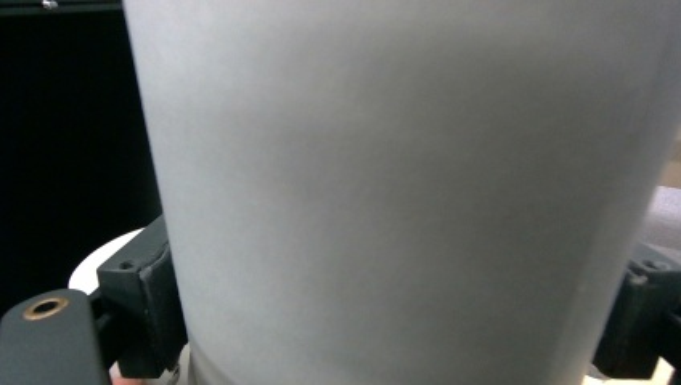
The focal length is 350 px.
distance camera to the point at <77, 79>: 875 mm
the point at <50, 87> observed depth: 831 mm
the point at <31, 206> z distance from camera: 838 mm
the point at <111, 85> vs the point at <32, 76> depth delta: 143 mm
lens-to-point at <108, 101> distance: 943 mm
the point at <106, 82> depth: 932 mm
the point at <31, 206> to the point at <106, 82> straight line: 363 mm
